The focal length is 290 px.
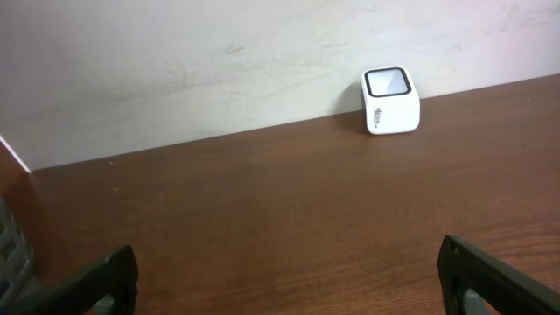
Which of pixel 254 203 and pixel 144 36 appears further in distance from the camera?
pixel 144 36

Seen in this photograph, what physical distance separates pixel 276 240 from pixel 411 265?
14.6cm

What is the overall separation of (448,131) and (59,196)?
704 millimetres

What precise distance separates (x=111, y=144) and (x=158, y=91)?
0.172 metres

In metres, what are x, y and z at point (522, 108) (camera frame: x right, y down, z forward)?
(0.438, -0.089, 0.509)

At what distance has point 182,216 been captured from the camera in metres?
0.404

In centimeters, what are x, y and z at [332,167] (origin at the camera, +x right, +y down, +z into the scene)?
(8.1, 1.5, 44.7)

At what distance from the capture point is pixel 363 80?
0.540 meters

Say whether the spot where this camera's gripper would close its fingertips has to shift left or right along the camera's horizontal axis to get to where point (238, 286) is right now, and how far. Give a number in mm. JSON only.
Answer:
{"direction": "left", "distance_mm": 43}

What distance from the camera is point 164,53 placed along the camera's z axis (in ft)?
1.784

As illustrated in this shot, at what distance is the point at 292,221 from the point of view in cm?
35.8

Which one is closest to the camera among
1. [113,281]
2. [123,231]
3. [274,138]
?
[113,281]

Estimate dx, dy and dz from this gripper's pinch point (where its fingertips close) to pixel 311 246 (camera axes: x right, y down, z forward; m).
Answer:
(0.035, 0.065, 0.222)

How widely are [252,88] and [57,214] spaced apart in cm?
41.0

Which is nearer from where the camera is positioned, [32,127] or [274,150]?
[274,150]

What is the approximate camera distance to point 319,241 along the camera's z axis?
0.323 m

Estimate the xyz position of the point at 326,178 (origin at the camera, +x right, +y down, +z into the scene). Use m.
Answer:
(0.068, 0.030, 0.427)

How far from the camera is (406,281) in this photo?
0.263m

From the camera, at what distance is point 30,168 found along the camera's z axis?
25.11 inches

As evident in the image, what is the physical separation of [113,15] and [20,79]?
0.232 metres

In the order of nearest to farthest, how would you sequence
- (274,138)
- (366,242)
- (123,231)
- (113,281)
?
(113,281) < (366,242) < (123,231) < (274,138)

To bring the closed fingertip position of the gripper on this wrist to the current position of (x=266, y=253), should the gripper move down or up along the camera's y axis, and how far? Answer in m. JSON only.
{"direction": "down", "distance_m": 0.073}

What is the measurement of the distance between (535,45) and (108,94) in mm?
891

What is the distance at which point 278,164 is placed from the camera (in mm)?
483

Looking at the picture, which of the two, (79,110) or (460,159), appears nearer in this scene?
(460,159)

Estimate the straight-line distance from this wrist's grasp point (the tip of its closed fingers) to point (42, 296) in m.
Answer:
0.062

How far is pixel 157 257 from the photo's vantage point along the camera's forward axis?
342mm
